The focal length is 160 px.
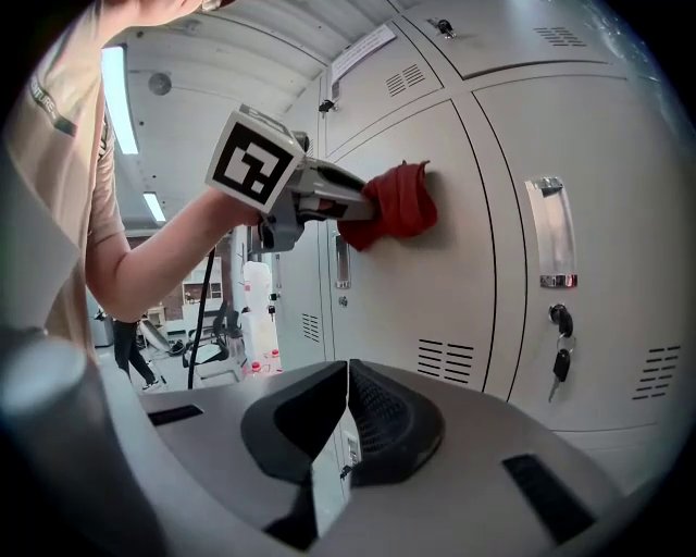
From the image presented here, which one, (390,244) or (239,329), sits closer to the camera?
(390,244)

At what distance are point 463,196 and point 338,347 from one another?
31.2 cm

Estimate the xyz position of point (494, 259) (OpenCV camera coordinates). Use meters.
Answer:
(0.147, -0.019, 0.134)

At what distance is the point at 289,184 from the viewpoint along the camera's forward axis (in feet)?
0.417

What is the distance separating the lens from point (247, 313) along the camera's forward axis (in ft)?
4.536

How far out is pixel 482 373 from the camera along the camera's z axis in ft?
0.455

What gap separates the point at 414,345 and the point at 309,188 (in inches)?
8.67

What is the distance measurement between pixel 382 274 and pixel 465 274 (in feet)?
0.360

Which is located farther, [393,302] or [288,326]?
[288,326]

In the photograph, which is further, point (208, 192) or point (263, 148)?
point (208, 192)

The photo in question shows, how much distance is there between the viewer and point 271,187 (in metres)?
0.119

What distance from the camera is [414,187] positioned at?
142 mm

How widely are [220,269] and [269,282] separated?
314.5 centimetres

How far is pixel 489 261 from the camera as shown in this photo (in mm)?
137

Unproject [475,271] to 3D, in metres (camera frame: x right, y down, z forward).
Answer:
(0.133, -0.007, 0.148)

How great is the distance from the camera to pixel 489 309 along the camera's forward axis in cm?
13.8

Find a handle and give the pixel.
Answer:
(549,233)

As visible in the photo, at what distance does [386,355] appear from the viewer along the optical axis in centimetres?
23.0
